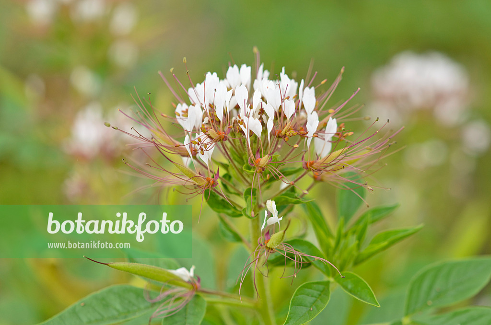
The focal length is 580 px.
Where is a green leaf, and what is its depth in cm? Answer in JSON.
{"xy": [385, 241], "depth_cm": 17.5}
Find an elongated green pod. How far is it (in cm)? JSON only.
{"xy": [148, 272], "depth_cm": 16.4}
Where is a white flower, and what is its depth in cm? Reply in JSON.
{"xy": [325, 142], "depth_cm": 17.8}
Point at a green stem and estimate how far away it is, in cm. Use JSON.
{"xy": [229, 302], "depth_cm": 17.7}
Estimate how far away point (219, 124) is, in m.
0.18
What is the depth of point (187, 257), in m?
0.21
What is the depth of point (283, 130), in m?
0.17
